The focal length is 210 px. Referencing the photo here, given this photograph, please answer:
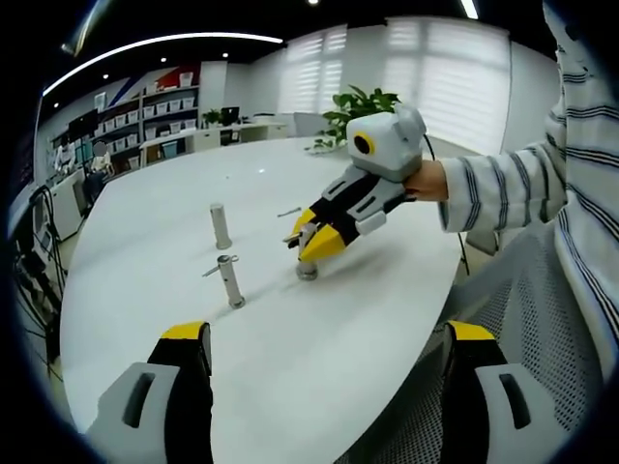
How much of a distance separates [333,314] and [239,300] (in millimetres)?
101

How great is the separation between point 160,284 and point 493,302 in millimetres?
415

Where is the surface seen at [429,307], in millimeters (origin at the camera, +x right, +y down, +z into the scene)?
(133, 88, 220)

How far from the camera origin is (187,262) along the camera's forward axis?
0.24 meters

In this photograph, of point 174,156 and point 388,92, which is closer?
point 388,92

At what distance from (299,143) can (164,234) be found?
1.00 meters

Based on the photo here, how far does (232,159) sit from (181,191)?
343mm

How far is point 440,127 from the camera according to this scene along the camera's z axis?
1.83m

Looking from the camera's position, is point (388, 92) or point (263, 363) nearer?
point (263, 363)

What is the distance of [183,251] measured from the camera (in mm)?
256

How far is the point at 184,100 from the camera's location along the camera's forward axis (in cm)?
312.8

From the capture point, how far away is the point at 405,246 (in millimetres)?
328

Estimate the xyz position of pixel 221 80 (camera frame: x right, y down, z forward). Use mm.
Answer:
(-2557, -3958, 3574)

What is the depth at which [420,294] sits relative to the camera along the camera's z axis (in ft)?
0.78

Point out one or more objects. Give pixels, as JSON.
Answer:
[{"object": "striped sleeve", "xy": [503, 185]}]

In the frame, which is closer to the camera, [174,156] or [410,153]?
[410,153]

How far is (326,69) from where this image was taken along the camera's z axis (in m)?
2.51

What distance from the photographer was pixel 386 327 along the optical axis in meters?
0.20
